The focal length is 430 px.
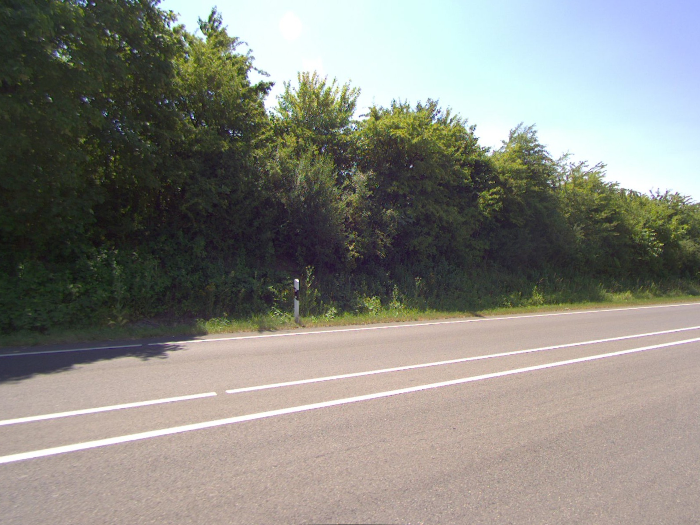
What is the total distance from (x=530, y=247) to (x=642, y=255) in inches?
447

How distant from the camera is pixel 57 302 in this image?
9768 mm

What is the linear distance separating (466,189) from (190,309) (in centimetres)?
1396

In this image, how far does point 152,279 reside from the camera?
38.0 feet

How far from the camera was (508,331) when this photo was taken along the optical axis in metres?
9.73

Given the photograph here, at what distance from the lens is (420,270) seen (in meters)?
17.1

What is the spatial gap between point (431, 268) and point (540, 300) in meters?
5.05

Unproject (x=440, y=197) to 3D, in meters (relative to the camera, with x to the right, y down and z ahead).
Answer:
(3.91, -2.71, 18.66)

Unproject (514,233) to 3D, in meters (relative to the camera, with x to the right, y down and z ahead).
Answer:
(8.03, -1.36, 20.98)

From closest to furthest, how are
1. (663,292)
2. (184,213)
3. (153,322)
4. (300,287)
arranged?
1. (153,322)
2. (300,287)
3. (184,213)
4. (663,292)

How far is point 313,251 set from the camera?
49.8 feet

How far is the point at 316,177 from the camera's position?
46.7 ft

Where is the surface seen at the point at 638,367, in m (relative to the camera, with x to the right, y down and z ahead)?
(4.34, 1.52, 6.43)

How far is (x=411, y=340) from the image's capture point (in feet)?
27.4

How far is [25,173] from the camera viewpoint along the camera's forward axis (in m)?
9.75

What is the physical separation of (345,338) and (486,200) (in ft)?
42.8

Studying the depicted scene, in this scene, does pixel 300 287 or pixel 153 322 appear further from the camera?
pixel 300 287

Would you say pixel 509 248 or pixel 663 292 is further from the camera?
pixel 663 292

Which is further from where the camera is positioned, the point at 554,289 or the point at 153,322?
the point at 554,289

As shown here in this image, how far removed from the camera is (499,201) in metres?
20.9

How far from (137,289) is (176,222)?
303 centimetres

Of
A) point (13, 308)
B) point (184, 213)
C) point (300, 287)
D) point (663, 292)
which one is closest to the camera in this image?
point (13, 308)

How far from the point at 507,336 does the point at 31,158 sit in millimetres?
11561
